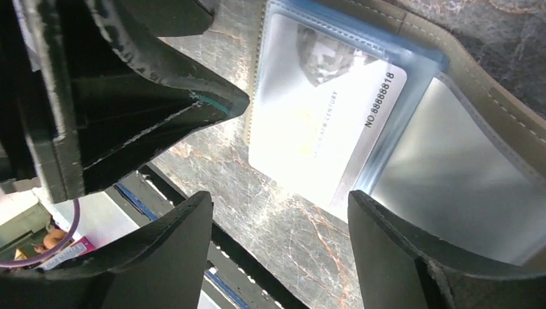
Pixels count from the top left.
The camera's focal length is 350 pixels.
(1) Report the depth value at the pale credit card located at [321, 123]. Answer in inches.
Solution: Approx. 5.9 in.
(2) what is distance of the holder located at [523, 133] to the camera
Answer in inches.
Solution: Approx. 4.4 in.
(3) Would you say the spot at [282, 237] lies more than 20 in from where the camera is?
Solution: Nope.
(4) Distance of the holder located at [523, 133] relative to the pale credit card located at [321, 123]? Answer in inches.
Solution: Approx. 2.9 in.
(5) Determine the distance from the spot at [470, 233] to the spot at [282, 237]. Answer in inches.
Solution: Approx. 5.3 in.
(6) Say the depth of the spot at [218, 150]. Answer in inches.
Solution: Approx. 9.5 in.
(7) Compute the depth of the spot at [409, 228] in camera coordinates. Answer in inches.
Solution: Approx. 3.8 in.
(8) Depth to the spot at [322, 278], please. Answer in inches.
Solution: Approx. 9.3 in.
